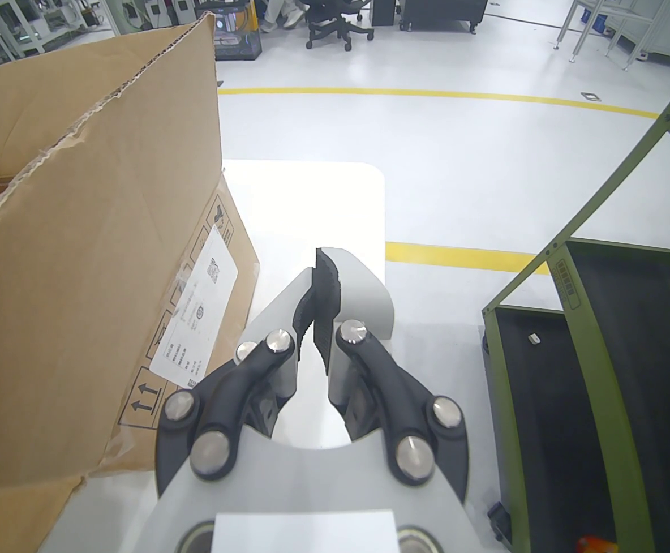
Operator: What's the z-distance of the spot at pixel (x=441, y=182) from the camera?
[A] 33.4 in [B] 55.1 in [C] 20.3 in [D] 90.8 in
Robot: B
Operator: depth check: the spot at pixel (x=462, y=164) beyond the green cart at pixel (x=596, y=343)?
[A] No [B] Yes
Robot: B
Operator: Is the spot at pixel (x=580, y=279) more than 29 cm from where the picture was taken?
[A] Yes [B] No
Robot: A
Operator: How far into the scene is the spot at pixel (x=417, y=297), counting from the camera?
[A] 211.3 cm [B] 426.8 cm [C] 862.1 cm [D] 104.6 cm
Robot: D
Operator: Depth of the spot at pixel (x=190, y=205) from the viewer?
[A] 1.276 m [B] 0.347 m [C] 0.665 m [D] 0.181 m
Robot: D
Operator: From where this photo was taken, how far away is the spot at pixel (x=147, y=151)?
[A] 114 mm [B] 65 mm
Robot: A
